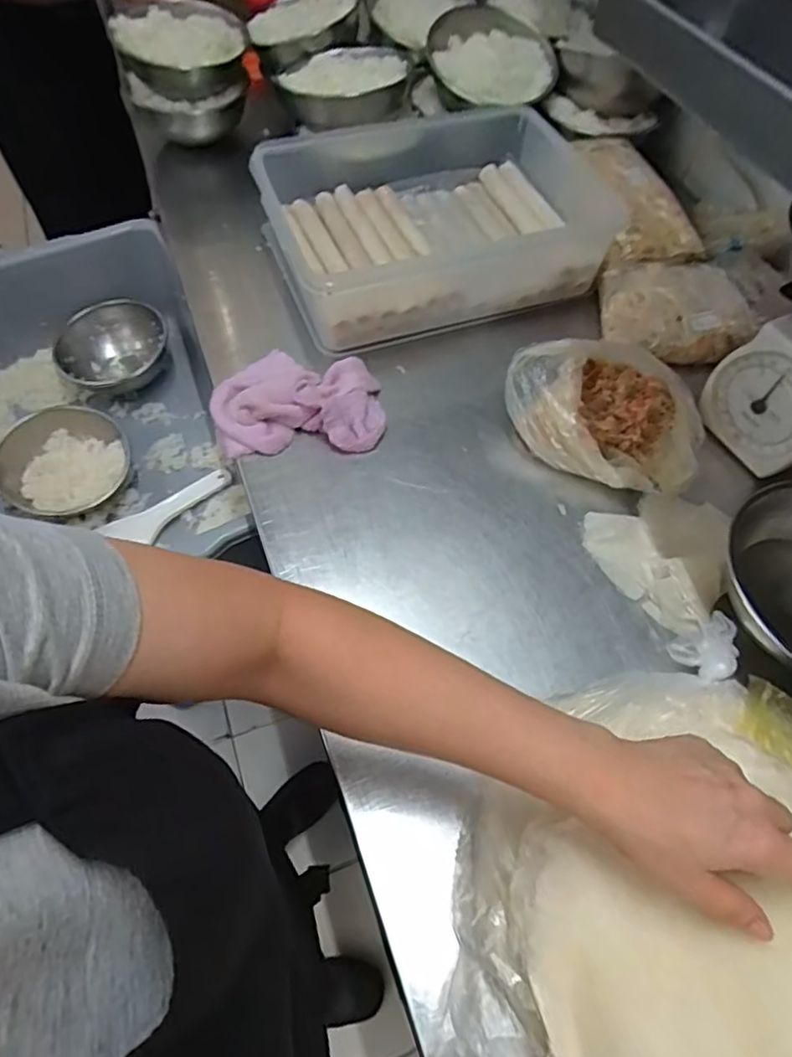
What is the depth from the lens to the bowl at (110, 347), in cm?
97.6
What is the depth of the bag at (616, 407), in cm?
59.1
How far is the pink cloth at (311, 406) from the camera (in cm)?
63.3
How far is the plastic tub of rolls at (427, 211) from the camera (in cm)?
72.4
